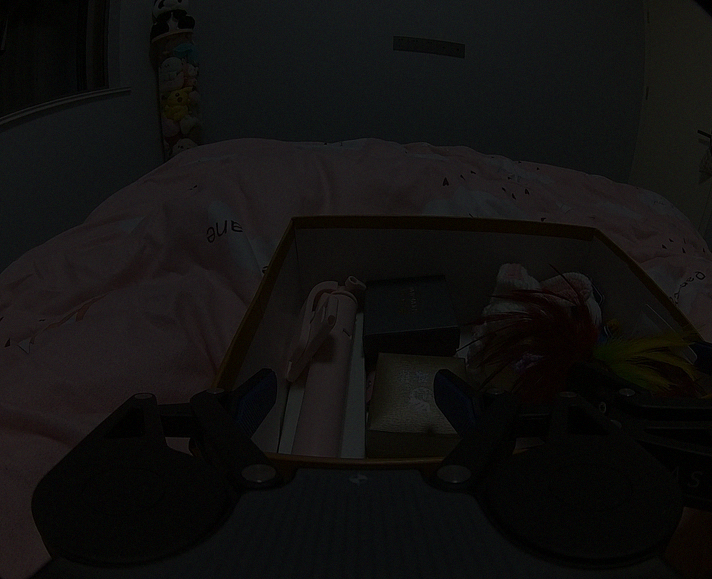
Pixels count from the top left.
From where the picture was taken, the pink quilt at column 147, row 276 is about 32.2 cm away.
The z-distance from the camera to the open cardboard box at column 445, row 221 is 27.8 cm.
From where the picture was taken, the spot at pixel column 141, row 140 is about 146.4 cm away.
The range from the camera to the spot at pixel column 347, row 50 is 154.8 cm.
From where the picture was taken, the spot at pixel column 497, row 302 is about 23.0 cm away.
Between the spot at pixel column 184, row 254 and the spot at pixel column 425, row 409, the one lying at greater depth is the spot at pixel column 184, row 254.
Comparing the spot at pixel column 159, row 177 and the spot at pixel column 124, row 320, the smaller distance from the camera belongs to the spot at pixel column 124, row 320.
